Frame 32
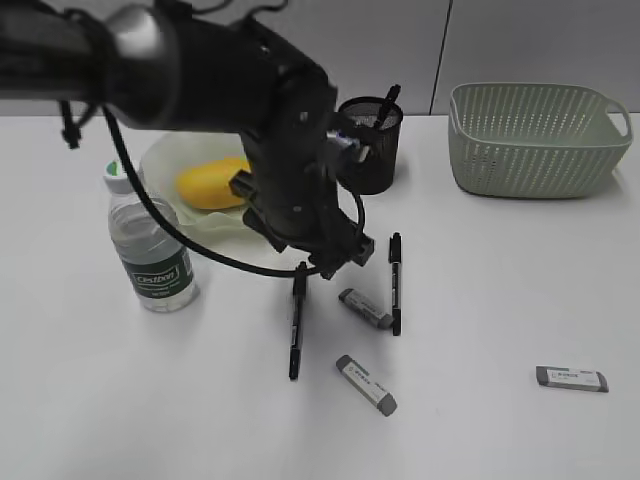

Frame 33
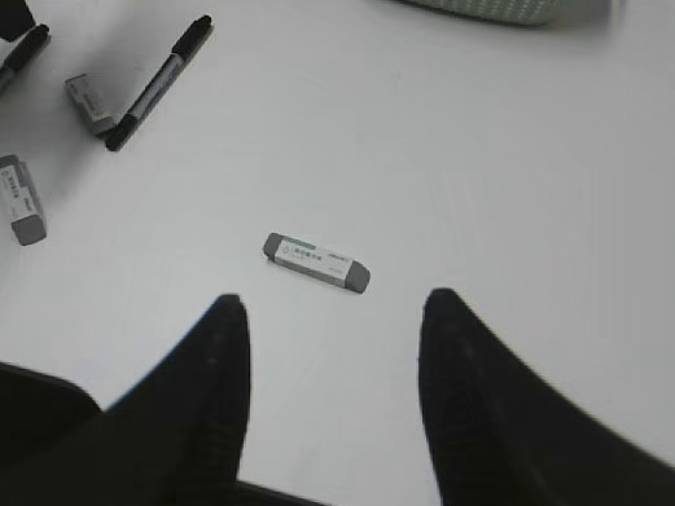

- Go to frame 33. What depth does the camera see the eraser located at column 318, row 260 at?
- 35.9cm
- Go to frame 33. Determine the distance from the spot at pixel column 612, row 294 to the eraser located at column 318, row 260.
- 16.8cm
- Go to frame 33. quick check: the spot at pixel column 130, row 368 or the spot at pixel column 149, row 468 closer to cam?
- the spot at pixel column 149, row 468
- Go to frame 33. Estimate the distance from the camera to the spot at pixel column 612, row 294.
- 36.3cm
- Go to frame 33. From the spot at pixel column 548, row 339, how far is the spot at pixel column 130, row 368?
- 22.2cm
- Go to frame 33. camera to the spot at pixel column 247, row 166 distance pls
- 40.1cm
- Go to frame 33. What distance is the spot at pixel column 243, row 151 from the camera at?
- 40.7cm
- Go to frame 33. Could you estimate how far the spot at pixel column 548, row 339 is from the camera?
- 34.8cm
